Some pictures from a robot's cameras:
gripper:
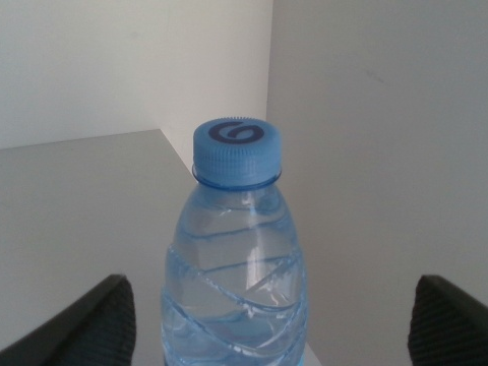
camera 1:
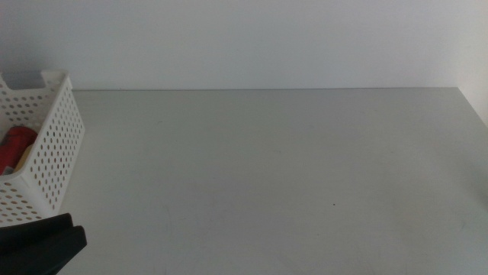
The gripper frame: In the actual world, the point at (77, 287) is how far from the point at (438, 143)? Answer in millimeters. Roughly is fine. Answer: Roughly 302 millimeters.
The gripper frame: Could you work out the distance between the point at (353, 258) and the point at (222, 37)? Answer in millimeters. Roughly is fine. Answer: My estimate is 300 millimeters.
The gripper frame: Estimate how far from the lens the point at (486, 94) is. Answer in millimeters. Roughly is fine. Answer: Roughly 336 millimeters.
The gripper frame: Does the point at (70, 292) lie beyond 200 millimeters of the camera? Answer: Yes
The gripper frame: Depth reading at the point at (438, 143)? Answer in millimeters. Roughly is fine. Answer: That's 381 millimeters.
